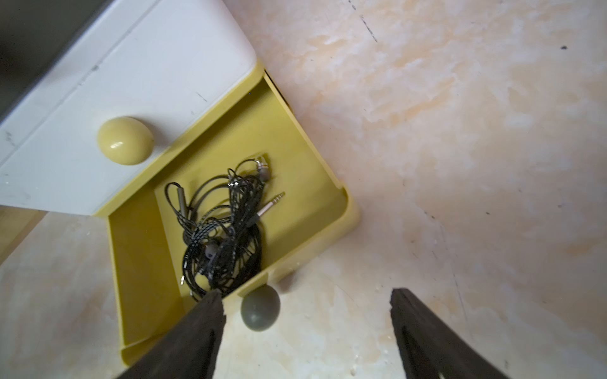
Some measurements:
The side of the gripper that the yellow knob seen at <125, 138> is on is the left.
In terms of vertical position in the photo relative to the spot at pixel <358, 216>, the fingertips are further down.
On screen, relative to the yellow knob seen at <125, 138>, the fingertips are lower.
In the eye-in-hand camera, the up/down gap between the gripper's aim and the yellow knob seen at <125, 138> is 0.05m up.
